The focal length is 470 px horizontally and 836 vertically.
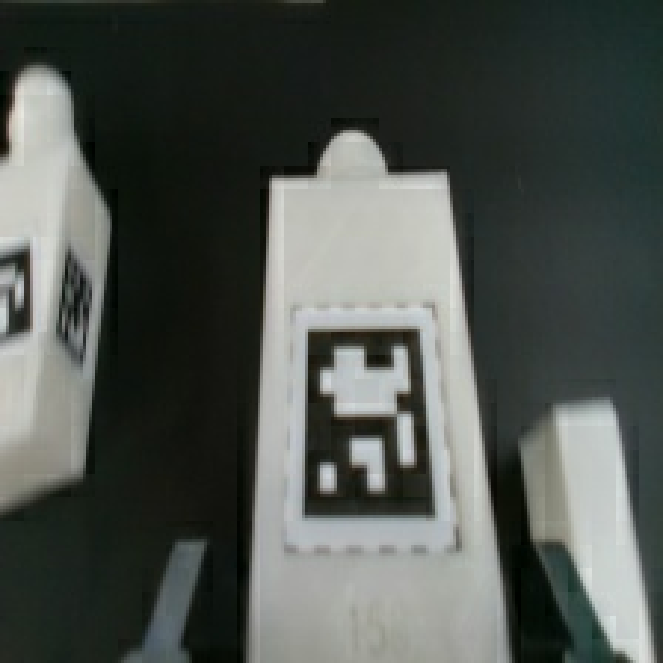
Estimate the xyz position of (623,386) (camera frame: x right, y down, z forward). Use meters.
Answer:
(0.116, 0.014, 0.190)

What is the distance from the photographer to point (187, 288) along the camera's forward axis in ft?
0.634

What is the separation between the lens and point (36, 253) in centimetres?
15.7

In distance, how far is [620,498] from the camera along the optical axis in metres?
0.149

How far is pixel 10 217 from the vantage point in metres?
0.160

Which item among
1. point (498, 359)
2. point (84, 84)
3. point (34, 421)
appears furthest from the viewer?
point (84, 84)

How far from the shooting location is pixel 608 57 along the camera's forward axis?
228 mm

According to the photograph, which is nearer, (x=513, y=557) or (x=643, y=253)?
(x=513, y=557)

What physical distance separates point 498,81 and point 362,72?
0.065m

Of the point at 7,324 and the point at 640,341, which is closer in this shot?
the point at 7,324

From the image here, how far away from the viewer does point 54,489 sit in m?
0.174

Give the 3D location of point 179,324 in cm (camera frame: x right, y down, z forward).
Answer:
(-6.4, 0.0, 19.0)

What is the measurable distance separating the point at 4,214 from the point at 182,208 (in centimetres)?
6.3

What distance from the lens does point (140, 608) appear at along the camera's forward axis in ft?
0.548

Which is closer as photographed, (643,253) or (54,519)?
(54,519)

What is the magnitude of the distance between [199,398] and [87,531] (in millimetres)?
47

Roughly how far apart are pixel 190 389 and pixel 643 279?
7.55 inches

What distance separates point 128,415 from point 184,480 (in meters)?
0.027

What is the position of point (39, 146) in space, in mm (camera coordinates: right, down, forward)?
(-108, -37, 170)

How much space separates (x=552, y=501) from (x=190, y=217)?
0.505ft

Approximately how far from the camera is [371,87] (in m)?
0.219

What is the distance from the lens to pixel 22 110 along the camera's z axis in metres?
0.175

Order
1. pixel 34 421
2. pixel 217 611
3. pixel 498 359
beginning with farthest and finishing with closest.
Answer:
1. pixel 498 359
2. pixel 217 611
3. pixel 34 421
